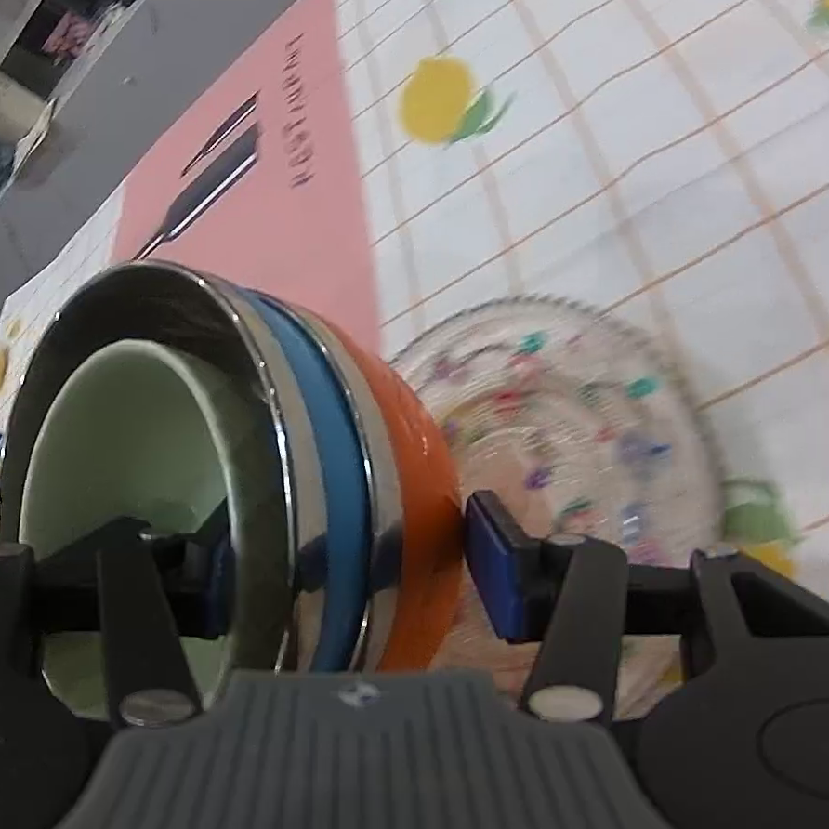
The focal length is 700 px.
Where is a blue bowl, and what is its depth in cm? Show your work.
Location: (335, 434)
Edge pixels: (294, 318), (354, 654)
Span in pixels = √((354 − 294)² + (654 − 318)²) = 341 px
True span ≈ 6.2 cm
Depth = focal length × true span / span in pixels = 700 × 6.2 / 341 = 12.7 cm
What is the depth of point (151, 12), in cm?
141.3
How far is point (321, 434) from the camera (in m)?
0.114
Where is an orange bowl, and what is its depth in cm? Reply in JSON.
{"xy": [423, 459], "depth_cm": 12.8}
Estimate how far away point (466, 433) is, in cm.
23.9
